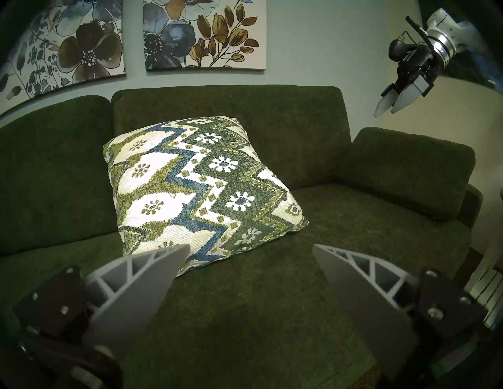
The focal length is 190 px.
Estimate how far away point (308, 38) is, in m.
1.013
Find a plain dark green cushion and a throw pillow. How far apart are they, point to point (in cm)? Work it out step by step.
Plain dark green cushion: at (407, 173), depth ≈ 56.4 cm
Throw pillow: at (201, 188), depth ≈ 35.8 cm
Gap in the image plane ≈ 60.9 cm
Depth gap = 56.4 - 35.8 = 20.6 cm
Distance = √(gap in the image plane² + depth gap²) = √(60.9² + 20.6²) = 64.3 cm
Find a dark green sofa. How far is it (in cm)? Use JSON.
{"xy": [258, 313], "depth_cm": 30.7}
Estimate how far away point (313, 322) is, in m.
0.292
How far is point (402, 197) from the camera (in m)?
0.573
